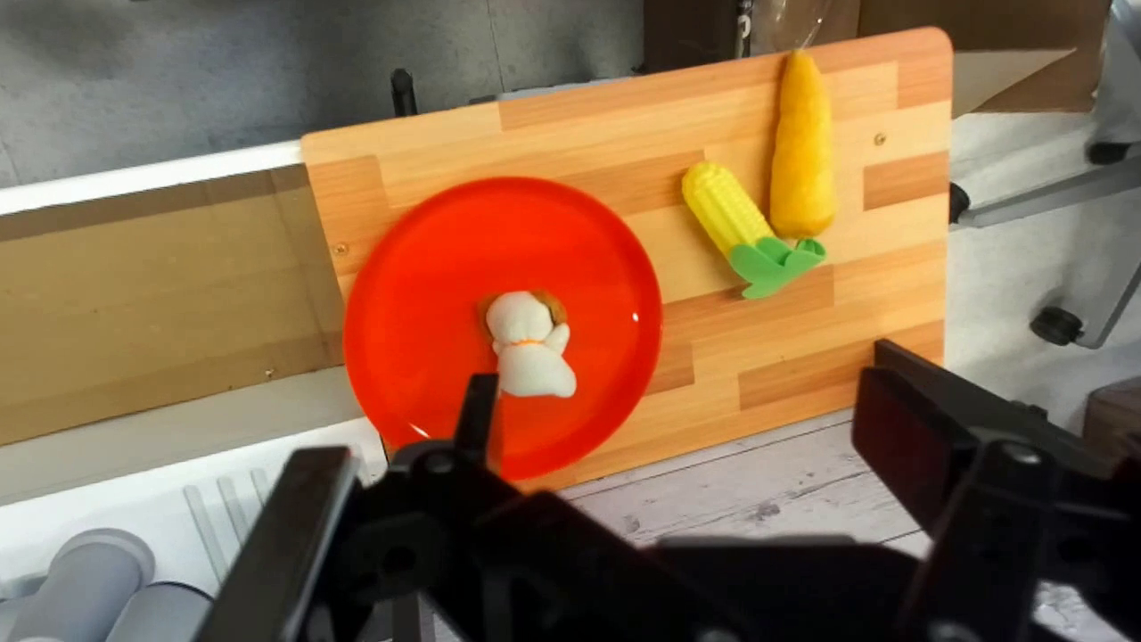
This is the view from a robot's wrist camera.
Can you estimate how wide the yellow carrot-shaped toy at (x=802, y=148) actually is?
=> 32 mm, roughly.
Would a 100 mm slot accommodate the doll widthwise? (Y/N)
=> Y
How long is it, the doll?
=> Somewhere around 59 mm.
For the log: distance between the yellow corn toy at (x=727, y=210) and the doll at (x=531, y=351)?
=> It's about 136 mm.
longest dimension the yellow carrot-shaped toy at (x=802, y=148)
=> Roughly 108 mm at its longest.
